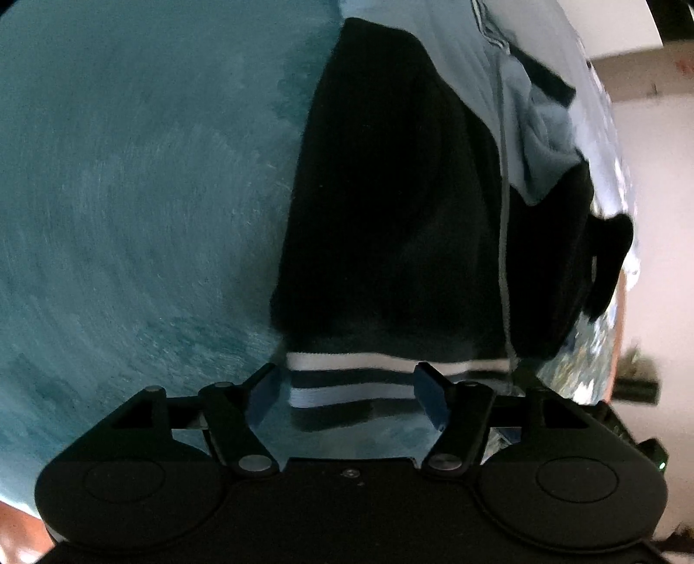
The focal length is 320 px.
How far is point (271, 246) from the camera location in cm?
15.6

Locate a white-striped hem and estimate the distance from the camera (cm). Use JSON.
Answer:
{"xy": [347, 382], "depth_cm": 17.7}

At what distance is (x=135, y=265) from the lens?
0.385 feet

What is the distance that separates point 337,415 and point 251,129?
16.3 centimetres

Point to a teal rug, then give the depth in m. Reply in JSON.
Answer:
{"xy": [130, 195], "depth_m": 0.114}

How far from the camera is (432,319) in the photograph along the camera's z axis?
7.95 inches

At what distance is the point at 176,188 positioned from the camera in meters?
0.127

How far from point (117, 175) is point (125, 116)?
31mm

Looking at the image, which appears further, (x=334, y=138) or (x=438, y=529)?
(x=334, y=138)

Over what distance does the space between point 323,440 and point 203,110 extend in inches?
7.46

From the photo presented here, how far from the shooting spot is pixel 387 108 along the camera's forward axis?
0.569ft

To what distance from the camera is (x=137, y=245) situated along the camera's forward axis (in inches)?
4.63

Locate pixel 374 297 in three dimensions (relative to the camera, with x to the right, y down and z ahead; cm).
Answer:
(1.2, 0.4, 17.9)

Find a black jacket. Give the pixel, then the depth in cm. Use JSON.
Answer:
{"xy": [391, 217], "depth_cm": 18.1}

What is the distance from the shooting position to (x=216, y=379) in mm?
140

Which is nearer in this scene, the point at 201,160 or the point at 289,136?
the point at 201,160

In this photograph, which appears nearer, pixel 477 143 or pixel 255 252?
pixel 255 252

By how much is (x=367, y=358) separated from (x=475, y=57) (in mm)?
325

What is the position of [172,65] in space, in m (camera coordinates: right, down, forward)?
(-0.093, -0.116, 0.118)

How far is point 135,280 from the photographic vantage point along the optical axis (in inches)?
4.63
